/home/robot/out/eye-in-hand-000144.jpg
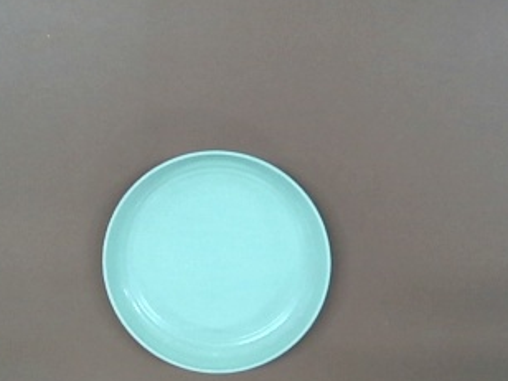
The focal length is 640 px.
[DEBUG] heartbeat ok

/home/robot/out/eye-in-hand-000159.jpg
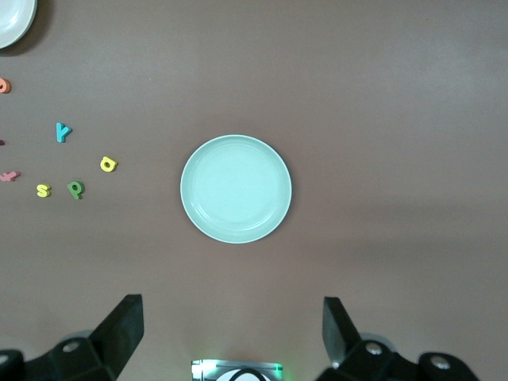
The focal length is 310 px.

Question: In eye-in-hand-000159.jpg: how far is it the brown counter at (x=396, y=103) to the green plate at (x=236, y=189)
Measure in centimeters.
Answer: The real-world distance between the brown counter at (x=396, y=103) and the green plate at (x=236, y=189) is approximately 31.8 cm.

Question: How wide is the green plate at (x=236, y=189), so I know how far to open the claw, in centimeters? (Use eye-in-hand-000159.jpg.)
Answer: The width across the green plate at (x=236, y=189) works out to 19.9 cm.

